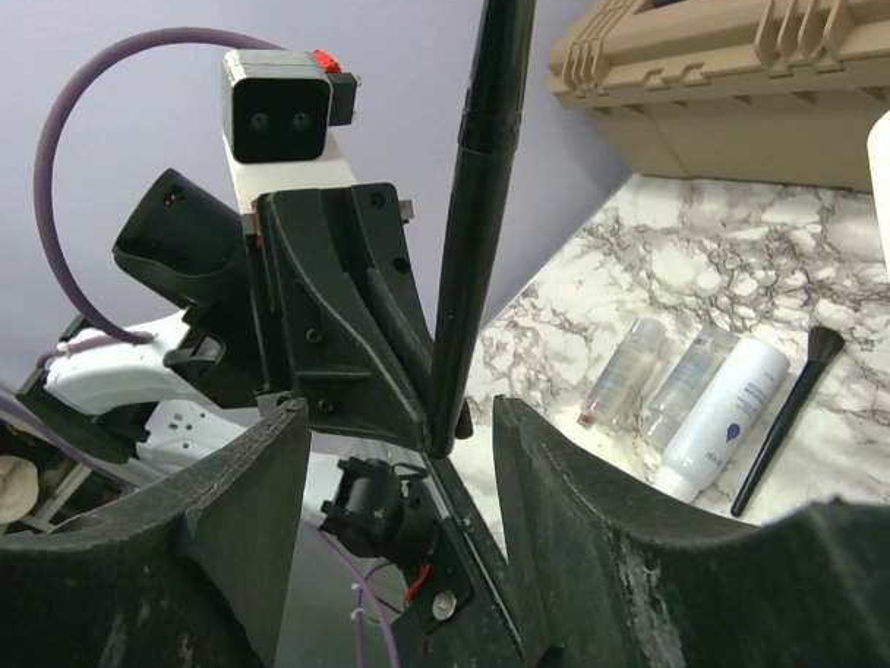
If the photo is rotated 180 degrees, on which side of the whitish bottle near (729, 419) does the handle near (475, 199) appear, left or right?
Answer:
right
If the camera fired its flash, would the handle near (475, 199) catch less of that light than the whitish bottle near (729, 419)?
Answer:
no
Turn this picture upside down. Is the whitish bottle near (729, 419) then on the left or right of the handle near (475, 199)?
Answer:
left
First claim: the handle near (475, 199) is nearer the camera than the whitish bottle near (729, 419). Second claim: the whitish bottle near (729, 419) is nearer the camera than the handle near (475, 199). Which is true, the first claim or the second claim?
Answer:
the first claim
